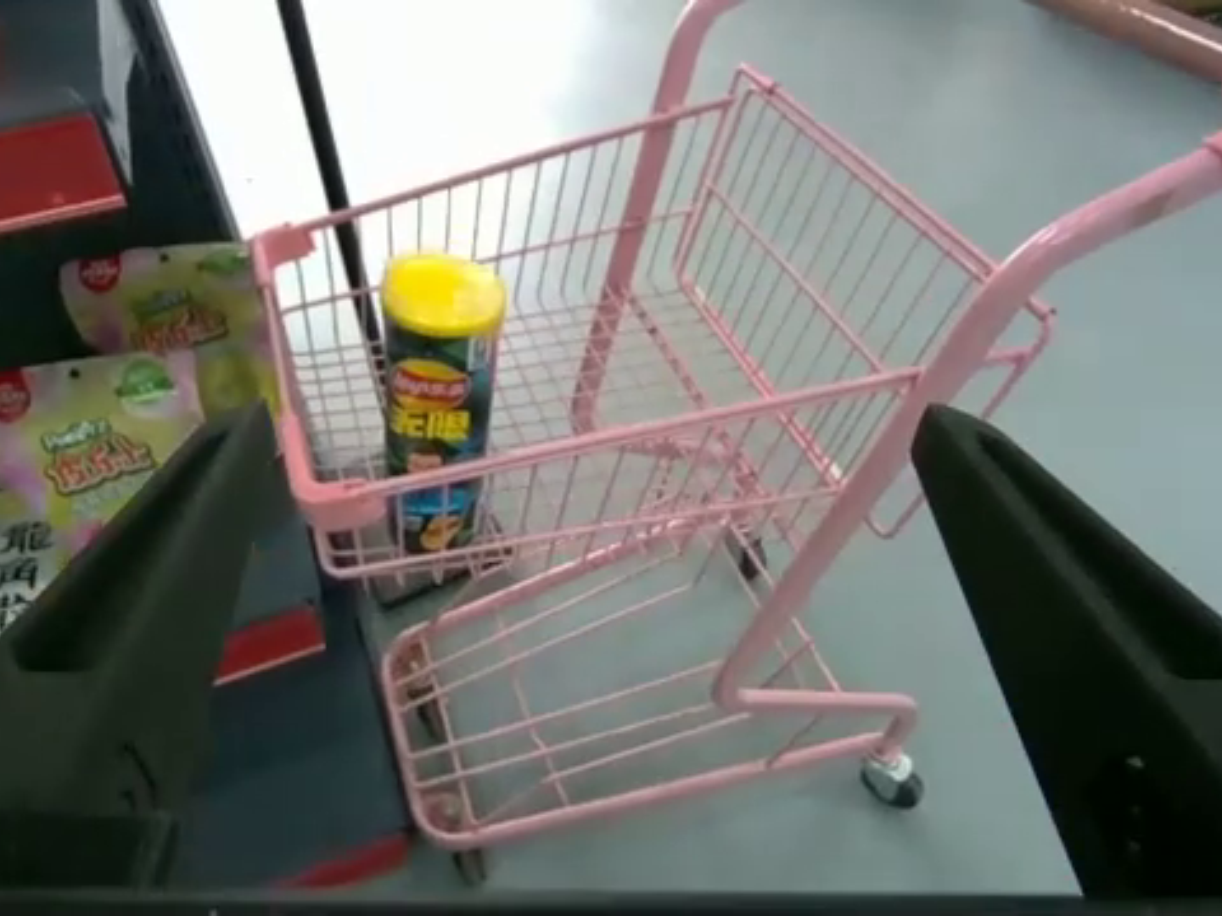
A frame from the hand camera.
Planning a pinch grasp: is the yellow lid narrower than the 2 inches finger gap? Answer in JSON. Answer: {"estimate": false}
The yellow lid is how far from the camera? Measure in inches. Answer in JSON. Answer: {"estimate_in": 17.7}
